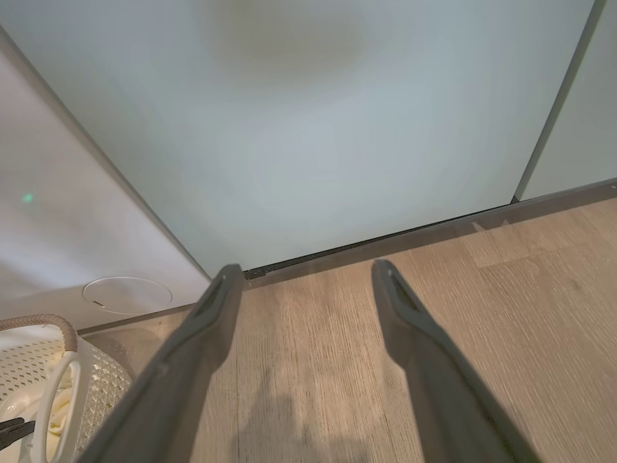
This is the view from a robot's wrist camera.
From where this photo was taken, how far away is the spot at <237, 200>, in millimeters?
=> 321 mm
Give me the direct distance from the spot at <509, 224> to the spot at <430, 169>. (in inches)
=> 10 in
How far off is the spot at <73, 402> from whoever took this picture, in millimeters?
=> 315 mm
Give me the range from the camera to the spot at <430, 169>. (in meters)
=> 0.34 m
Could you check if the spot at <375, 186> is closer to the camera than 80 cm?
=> yes
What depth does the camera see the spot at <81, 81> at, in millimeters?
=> 209 mm
